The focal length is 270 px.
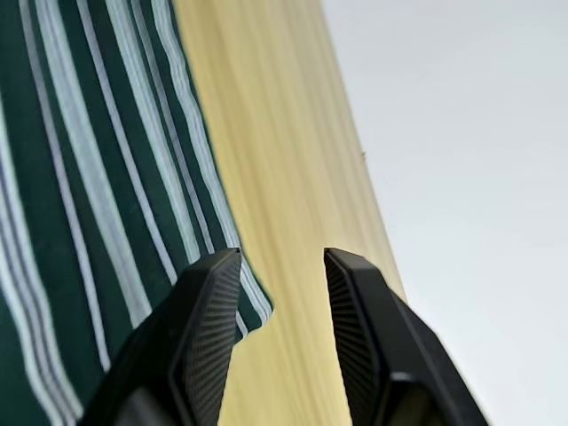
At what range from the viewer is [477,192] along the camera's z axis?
1.556ft

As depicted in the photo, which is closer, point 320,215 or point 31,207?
point 31,207

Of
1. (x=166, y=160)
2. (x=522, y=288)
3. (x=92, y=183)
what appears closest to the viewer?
(x=92, y=183)

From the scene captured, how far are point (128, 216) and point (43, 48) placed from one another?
3.08 inches

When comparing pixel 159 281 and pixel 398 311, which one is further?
pixel 159 281

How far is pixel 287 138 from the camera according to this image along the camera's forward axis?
30.2cm

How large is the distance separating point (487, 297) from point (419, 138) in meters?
0.317

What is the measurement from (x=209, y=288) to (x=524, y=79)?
1.963 ft

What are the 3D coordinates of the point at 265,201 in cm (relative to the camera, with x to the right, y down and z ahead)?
(-1.6, -2.3, 23.2)

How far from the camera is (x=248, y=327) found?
17.6cm

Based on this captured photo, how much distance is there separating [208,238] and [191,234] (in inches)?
0.49

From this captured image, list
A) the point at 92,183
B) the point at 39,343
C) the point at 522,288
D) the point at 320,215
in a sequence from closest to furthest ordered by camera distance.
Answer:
1. the point at 39,343
2. the point at 92,183
3. the point at 320,215
4. the point at 522,288

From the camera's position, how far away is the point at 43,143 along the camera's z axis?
10.5 centimetres

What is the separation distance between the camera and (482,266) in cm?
48.2

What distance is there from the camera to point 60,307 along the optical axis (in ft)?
0.321

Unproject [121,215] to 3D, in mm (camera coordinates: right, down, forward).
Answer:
(-75, -6, 124)

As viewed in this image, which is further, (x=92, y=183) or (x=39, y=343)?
(x=92, y=183)

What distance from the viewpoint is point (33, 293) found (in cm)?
9.2

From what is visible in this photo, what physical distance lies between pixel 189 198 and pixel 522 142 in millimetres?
538

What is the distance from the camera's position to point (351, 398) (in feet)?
0.226

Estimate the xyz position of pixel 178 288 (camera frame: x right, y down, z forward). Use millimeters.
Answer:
(-27, 15, 68)

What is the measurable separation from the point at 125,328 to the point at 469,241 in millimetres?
551

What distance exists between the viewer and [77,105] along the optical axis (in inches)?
4.70
